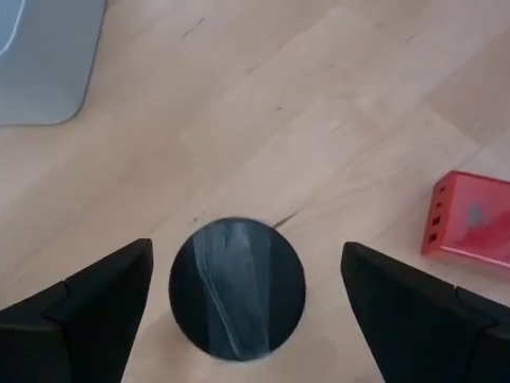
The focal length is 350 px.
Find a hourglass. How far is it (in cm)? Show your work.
Position in the image: (236, 286)
Edges: (237, 217), (237, 361)
Size in the image = 361 - 217 = 144 px
Actual size ~ 4.6 cm
Depth = focal length * actual size / size in the image = 350 * 4.6 / 144 = 11.2 cm
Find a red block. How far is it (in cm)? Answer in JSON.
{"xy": [485, 226], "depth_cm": 17.0}
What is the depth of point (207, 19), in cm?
27.5
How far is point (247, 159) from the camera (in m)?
0.234
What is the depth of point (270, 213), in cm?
22.1
